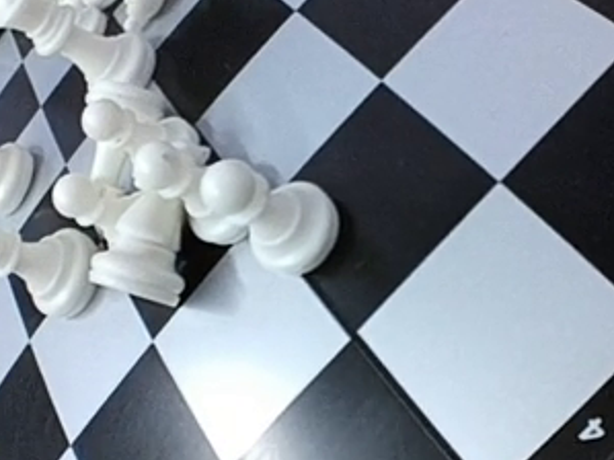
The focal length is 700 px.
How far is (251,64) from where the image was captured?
0.549 feet

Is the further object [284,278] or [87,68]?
[87,68]

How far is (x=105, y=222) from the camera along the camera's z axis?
15.3 cm

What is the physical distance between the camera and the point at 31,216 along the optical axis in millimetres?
198

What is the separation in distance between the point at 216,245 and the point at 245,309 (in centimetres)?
1.8

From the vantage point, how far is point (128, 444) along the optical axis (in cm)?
14.8

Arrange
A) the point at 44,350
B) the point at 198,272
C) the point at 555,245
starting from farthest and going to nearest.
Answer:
the point at 44,350 → the point at 198,272 → the point at 555,245

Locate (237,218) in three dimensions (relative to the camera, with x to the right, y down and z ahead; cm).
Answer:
(-1.3, -0.2, 13.4)

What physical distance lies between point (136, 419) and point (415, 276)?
7.1 cm

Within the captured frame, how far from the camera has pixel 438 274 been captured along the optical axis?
11.9cm

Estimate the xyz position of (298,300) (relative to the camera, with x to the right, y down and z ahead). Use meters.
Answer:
(-0.002, 0.013, 0.134)

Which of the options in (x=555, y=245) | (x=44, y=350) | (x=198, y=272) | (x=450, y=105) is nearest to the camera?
(x=555, y=245)

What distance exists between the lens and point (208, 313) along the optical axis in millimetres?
146

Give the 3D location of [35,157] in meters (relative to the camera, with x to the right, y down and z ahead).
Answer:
(-0.084, -0.023, 0.207)

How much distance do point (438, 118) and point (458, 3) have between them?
0.03 m

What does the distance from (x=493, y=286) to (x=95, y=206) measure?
90mm

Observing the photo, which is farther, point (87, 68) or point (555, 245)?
point (87, 68)

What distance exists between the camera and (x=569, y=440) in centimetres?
9.5

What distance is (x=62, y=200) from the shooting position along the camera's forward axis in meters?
0.16

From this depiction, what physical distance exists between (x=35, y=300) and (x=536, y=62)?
0.424 feet

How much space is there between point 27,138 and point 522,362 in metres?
0.17

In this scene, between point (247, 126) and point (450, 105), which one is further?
point (247, 126)

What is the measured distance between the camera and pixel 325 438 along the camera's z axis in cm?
12.0
